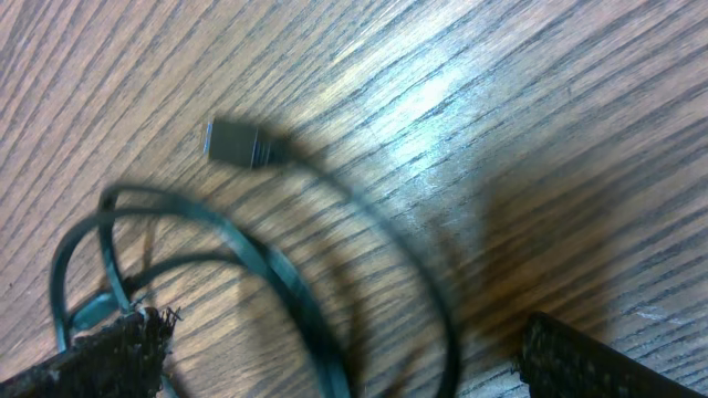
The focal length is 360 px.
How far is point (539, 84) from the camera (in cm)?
9.4
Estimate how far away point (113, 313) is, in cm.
15.4
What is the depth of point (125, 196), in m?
0.146
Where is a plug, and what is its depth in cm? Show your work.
Position in the image: (239, 145)
Opposite edges: (240, 167), (250, 125)
Apparent size = sqrt((250 - 240)^2 + (167 - 125)^2) = 43 px
True size: about 1.5 cm
Depth = focal length * true size / apparent size = 360 * 1.5 / 43 = 12.6 cm
